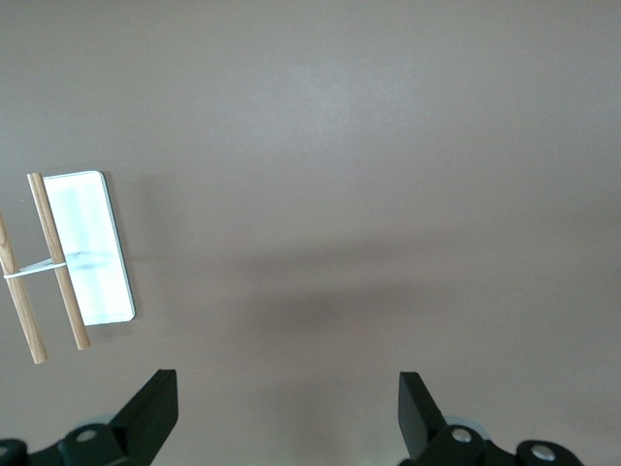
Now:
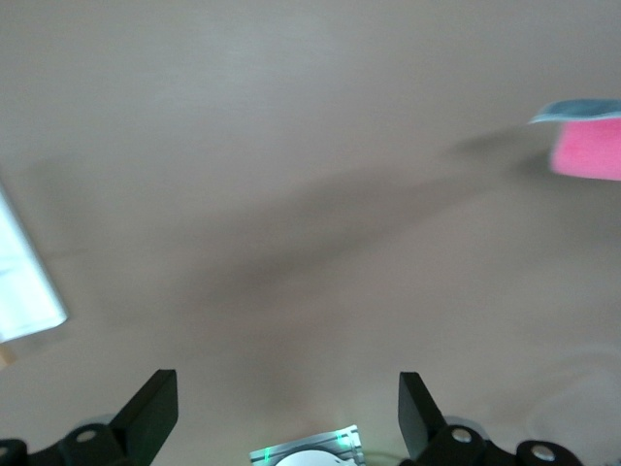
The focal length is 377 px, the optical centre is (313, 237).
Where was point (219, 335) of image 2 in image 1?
[264, 358]
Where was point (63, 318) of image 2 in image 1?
[132, 316]
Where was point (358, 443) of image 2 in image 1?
out of view
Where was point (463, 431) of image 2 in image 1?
on the gripper
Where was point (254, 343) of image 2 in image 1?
[295, 372]
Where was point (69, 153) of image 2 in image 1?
[170, 174]
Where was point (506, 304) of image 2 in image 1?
[552, 381]
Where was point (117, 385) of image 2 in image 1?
hidden
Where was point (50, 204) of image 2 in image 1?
[145, 214]
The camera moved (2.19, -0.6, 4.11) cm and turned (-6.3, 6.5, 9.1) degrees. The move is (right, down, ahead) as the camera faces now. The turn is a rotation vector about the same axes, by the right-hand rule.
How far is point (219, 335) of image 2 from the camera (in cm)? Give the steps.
In image 1: (264, 358)
Lens distortion: small
Without the rotation = (264, 358) rotated by (6.3, -6.5, -9.1) degrees = (238, 325)
Shift in x = 238 - 219 = 19 px
Pixels from centre = 238 - 313 = -75 px
Depth = (focal length * move right - pixels from centre * move ahead) / shift = (377 * 2.19 - (-75) * 4.11) / 19 = (825.63 - (-308.25)) / 19 = 1133.88 / 19 = 59.7 cm
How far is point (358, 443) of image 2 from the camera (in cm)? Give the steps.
In image 1: out of view, so can't triangulate
Depth by eye ≈ 69.9 cm
